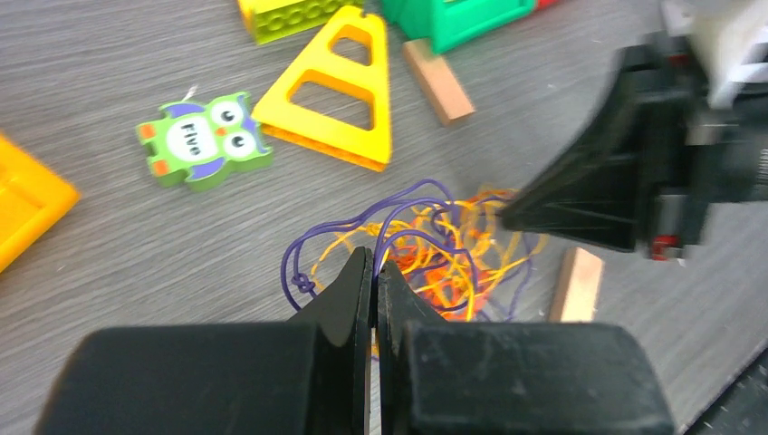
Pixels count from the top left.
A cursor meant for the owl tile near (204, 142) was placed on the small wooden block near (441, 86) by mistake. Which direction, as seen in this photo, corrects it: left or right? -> left
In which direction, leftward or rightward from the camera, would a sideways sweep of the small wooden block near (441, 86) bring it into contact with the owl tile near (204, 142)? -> leftward
